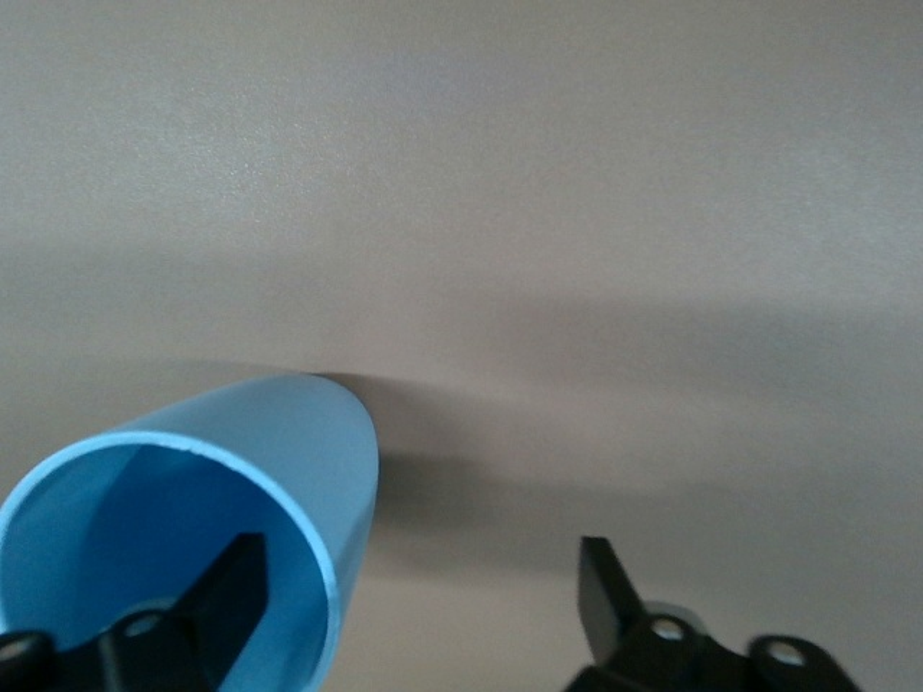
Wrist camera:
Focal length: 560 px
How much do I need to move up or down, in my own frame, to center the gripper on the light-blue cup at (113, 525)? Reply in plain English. Moving 1.1 cm up aligns it.
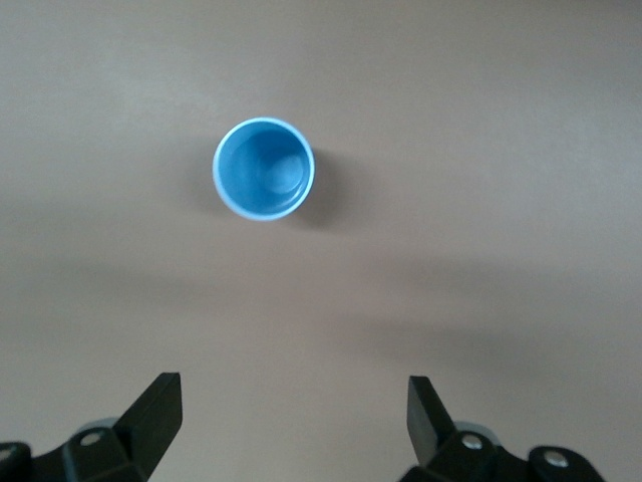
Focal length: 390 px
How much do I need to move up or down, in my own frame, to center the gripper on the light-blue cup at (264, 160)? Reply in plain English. Moving 11.6 cm up aligns it.
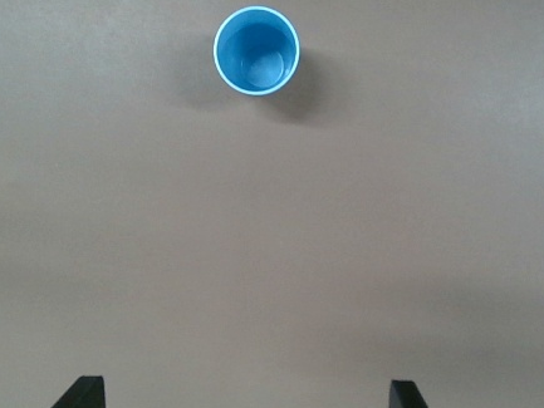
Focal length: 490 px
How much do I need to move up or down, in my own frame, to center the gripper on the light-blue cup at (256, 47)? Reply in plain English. Moving 19.9 cm up aligns it.
